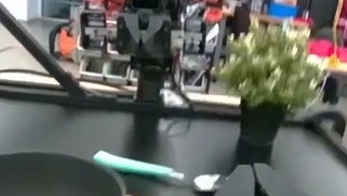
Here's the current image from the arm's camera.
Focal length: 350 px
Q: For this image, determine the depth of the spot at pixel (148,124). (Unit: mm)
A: The camera is 650 mm from the spot at pixel (148,124).
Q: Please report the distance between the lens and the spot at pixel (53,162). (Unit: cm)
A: 34.3 cm, roughly.
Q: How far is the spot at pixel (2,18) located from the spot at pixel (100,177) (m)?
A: Approximately 0.464 m.
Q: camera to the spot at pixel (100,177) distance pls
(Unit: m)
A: Around 0.319 m.
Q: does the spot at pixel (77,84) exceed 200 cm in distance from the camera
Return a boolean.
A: False
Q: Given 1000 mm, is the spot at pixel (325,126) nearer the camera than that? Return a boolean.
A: True
